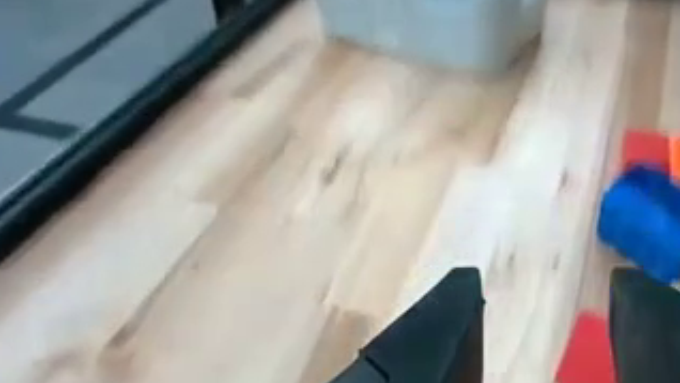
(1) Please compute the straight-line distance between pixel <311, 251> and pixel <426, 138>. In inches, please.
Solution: The distance is about 5.3 in.
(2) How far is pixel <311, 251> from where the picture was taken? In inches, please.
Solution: Looks like 16.8 in.
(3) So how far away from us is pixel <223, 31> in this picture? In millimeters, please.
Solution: Pixel <223, 31> sits about 619 mm away.
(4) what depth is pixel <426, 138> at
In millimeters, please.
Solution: Estimated at 504 mm.
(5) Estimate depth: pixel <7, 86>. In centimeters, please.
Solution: Around 234.0 cm.
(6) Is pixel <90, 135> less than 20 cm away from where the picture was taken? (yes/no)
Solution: No.
